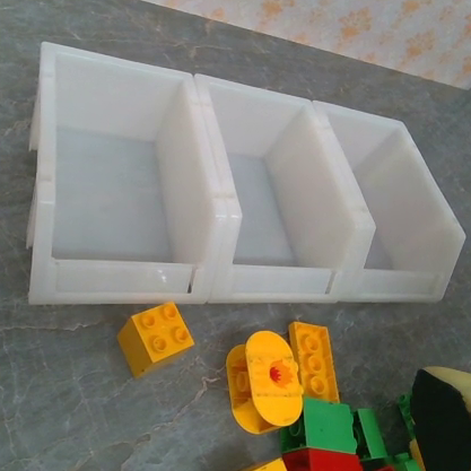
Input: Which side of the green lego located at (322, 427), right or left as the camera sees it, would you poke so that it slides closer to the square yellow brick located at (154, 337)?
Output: right
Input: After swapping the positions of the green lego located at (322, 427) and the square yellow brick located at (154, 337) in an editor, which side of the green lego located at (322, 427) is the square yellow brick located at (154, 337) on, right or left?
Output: right
